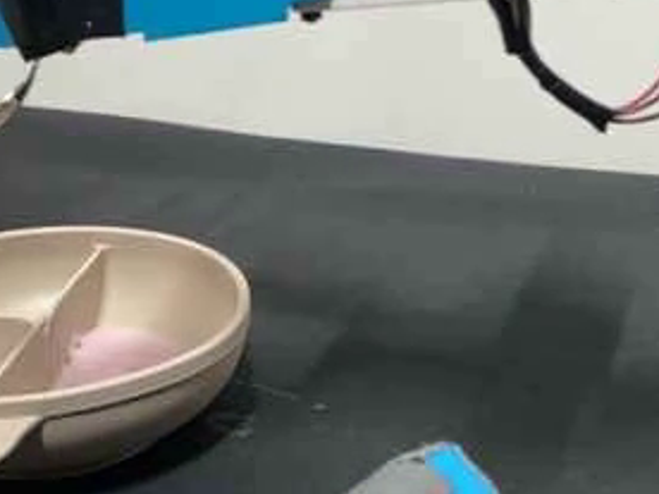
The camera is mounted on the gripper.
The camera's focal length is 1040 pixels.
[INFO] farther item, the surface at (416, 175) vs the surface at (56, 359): surface at (416, 175)
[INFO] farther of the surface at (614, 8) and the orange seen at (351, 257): Can't see any orange.
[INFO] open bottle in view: No.
